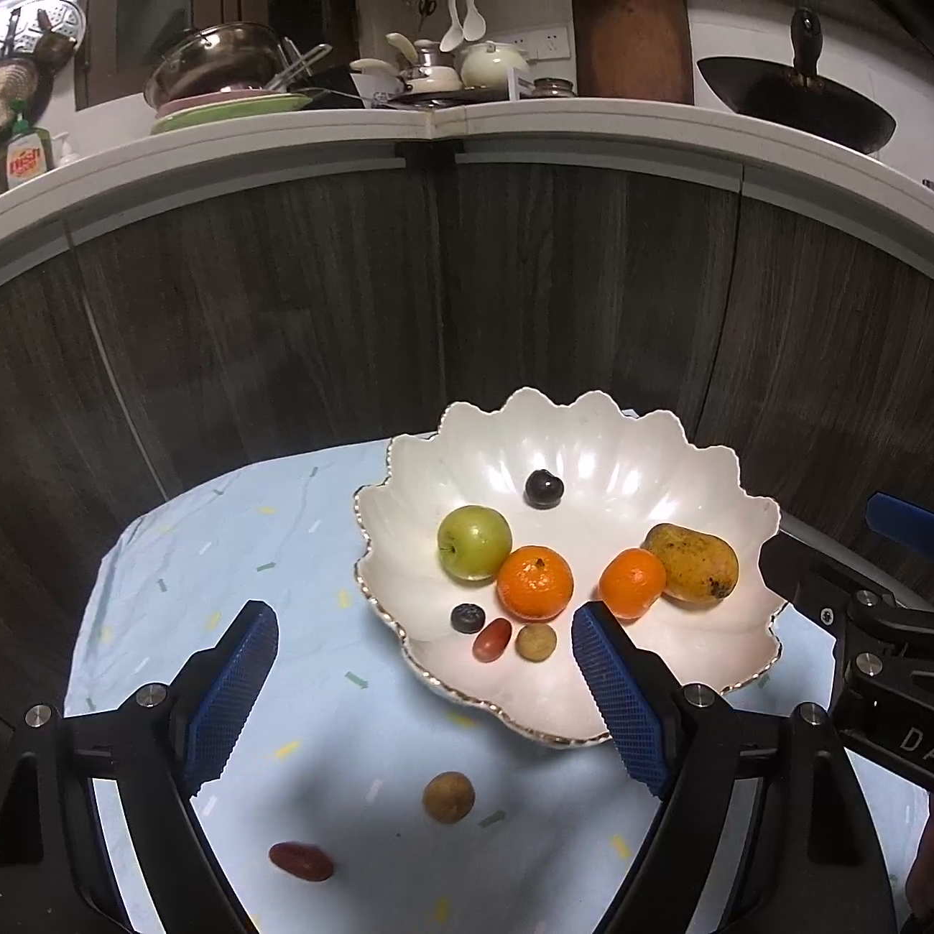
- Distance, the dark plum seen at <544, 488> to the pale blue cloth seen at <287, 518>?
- About 21.1cm.
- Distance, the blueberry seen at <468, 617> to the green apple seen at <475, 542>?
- About 4.6cm.
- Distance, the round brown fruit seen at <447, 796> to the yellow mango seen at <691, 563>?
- About 19.9cm.
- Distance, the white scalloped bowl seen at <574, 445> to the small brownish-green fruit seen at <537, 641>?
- About 18.0cm.
